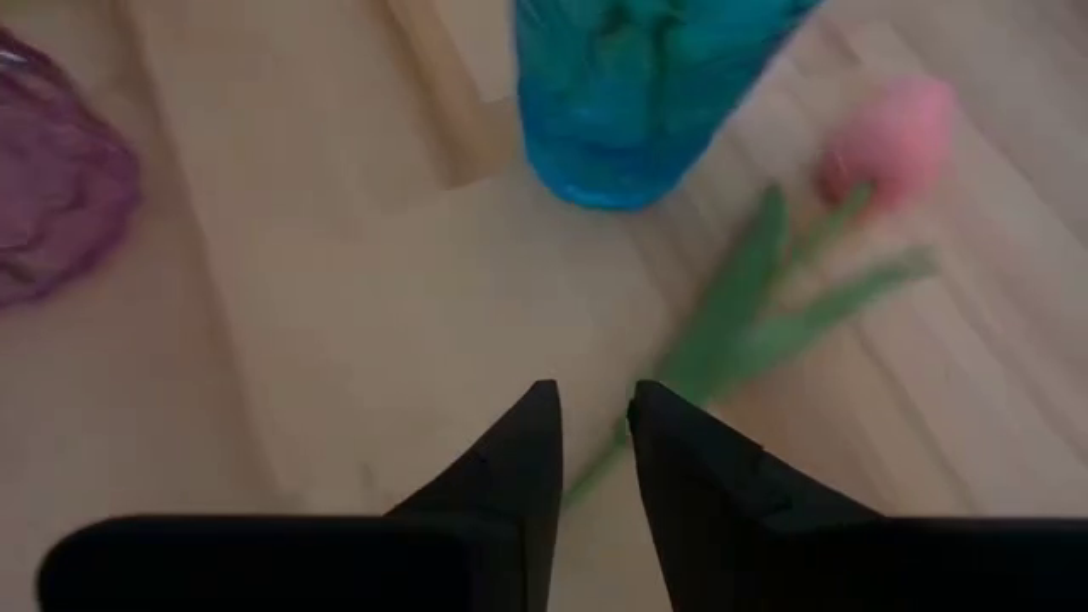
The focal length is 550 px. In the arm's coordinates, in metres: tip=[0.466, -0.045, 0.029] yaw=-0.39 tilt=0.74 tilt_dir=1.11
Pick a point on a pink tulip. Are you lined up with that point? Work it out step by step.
Pink tulip: pixel (886, 131)
Where the gripper would land, going straight down: (583, 432)
Gap right in the image ~ 0.102 m
Gap up in the image ~ 0.098 m
Image right, in the arm's axes = (cos(yaw), sin(yaw)) = (cos(-0.39), sin(-0.39)) = (0.925, -0.380)
Image up, in the arm's axes = (-sin(yaw), cos(yaw)) = (0.380, 0.925)
Move = gap right * image right + gap up * image up = 0.102 * (0.925, -0.380) + 0.098 * (0.380, 0.925) = (0.132, 0.052) m
New position = tip + move = (0.466, -0.045) + (0.132, 0.052) = (0.598, 0.007) m
Length of the move = sqrt(0.132**2 + 0.052**2) = 0.142 m
Lined up (within 0.02 m)? 0.142 >= 0.02, so no
